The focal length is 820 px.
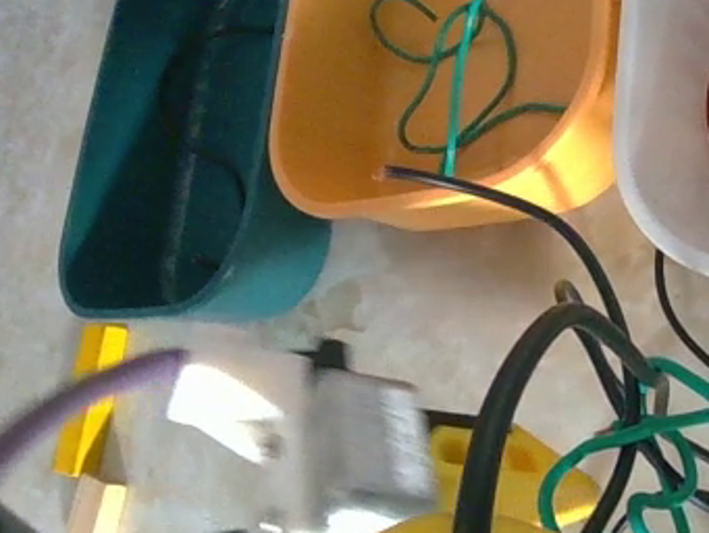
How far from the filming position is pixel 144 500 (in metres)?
0.47

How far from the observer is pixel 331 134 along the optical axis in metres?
0.38

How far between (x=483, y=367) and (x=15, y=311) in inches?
16.86

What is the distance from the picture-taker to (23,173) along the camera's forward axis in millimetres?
694

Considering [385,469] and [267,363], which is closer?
[385,469]

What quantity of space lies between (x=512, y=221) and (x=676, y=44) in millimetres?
101

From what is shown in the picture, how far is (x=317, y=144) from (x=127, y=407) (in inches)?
8.81

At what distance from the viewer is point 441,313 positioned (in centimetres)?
36.1

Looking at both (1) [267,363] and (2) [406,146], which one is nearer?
(1) [267,363]

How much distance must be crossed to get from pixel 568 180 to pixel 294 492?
16.9cm

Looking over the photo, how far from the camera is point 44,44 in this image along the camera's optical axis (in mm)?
733

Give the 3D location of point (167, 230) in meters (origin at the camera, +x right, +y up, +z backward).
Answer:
(-0.112, 0.022, -0.509)

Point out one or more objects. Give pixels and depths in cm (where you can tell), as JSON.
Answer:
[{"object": "white tray", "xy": [676, 188], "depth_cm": 25.7}, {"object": "green cable", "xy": [691, 467]}]

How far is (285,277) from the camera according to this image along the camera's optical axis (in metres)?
0.40

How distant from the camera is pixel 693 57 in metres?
0.28

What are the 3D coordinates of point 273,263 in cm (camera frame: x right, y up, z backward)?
(-3.6, 0.2, -38.2)

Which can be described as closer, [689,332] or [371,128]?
[689,332]

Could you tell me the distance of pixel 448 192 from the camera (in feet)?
0.94
